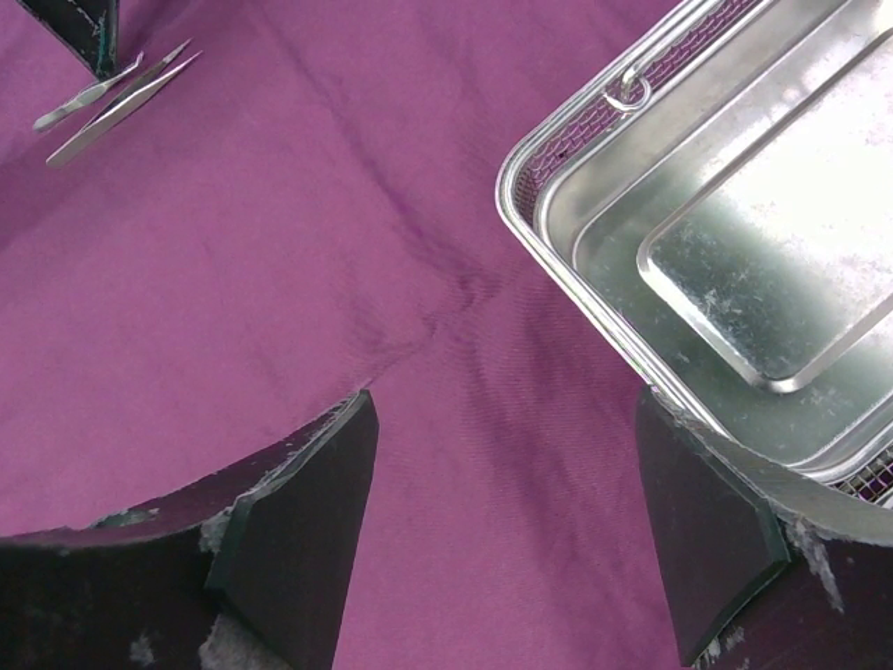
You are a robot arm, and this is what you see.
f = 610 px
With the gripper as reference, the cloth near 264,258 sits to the left.
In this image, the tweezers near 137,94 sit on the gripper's left.
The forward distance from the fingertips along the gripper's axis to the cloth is 171 mm.
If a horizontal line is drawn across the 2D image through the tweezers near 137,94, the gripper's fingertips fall below it.
